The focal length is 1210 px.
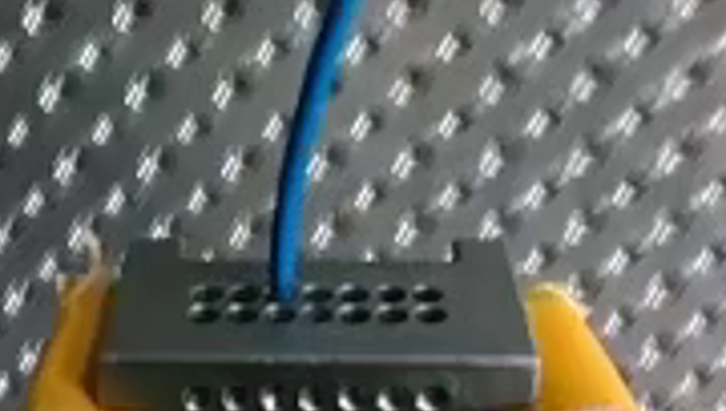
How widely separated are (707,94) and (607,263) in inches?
1.98

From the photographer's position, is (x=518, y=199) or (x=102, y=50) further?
(x=518, y=199)

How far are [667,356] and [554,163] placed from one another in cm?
6.7

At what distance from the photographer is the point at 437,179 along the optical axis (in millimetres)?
286

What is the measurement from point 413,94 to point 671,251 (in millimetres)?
76

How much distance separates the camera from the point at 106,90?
0.894ft

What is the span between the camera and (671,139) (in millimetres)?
279

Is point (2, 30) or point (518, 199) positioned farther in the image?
point (518, 199)

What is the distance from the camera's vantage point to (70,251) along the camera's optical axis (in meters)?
0.299

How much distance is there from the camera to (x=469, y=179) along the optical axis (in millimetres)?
286

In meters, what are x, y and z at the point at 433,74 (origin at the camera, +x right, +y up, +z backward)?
(0.016, 0.029, -0.270)

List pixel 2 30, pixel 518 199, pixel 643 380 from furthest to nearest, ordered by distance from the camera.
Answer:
pixel 643 380 > pixel 518 199 > pixel 2 30

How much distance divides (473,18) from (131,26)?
7.5 cm

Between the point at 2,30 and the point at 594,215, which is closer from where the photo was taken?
the point at 2,30

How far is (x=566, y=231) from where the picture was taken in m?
0.294

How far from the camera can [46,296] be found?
0.306 meters

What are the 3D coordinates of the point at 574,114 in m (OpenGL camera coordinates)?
(0.048, 0.021, -0.276)

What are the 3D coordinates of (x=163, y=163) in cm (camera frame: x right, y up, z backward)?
(-4.7, 1.0, -28.4)

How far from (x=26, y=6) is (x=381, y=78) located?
0.080m

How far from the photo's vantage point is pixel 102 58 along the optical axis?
268mm

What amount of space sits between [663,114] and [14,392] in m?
0.184

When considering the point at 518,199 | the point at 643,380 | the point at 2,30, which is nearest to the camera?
the point at 2,30

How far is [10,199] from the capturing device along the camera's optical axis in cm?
29.0
